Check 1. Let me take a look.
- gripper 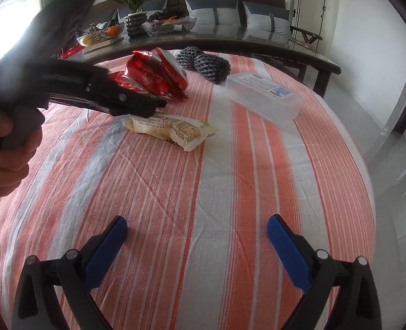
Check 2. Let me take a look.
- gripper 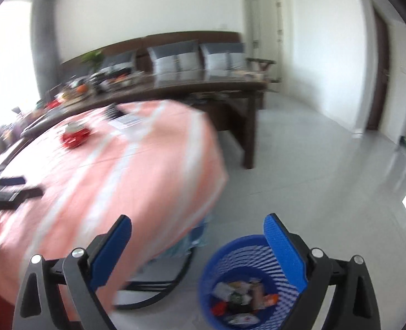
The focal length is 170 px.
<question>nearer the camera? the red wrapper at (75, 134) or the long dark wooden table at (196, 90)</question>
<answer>The red wrapper</answer>
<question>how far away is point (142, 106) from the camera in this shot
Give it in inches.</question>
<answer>19.7 inches</answer>
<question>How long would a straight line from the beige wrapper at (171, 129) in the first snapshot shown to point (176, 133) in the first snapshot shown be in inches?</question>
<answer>0.2 inches</answer>
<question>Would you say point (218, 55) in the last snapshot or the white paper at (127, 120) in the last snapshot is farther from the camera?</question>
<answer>Point (218, 55) in the last snapshot</answer>
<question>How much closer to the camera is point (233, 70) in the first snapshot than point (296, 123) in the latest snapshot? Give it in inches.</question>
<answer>49.5 inches</answer>
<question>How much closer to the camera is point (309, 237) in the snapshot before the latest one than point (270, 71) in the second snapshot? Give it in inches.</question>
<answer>95.5 inches</answer>
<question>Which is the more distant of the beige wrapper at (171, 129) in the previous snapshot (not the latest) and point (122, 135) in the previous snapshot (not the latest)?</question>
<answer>Point (122, 135) in the previous snapshot (not the latest)</answer>
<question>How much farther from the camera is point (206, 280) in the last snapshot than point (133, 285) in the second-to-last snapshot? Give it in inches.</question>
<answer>8.7 inches</answer>
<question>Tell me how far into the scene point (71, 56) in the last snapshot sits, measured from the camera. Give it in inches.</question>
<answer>59.3 inches</answer>
